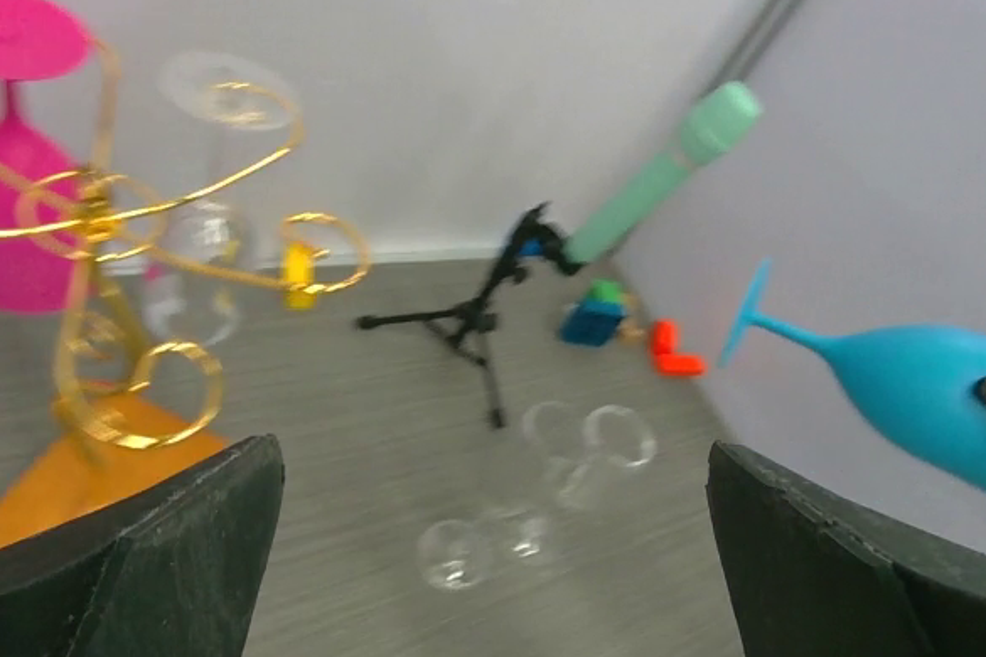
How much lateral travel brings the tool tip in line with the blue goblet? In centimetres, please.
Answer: right 22.6
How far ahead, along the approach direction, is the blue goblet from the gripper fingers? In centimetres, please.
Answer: 17.1
